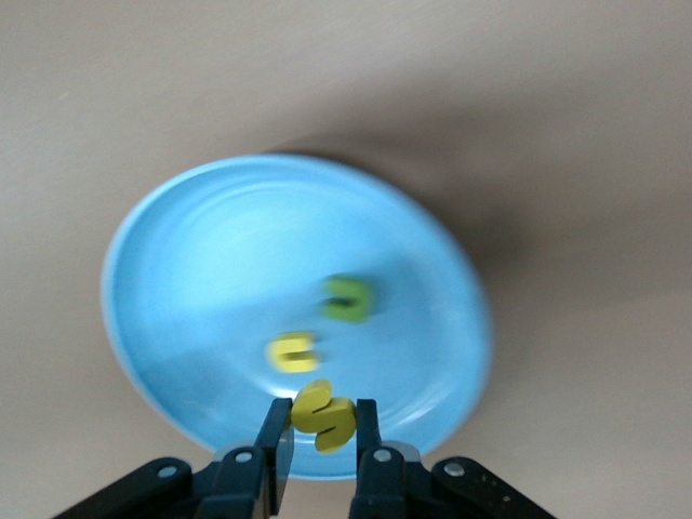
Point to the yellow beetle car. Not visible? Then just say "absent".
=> absent
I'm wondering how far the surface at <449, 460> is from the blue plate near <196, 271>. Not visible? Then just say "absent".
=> 16.4 centimeters
